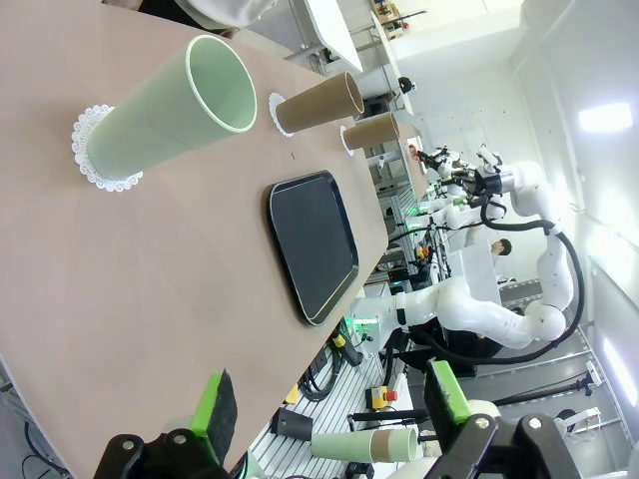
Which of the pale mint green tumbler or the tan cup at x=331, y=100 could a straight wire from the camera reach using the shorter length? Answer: the pale mint green tumbler
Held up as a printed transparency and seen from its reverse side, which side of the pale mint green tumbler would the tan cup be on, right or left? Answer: left
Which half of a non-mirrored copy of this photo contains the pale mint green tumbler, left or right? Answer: left
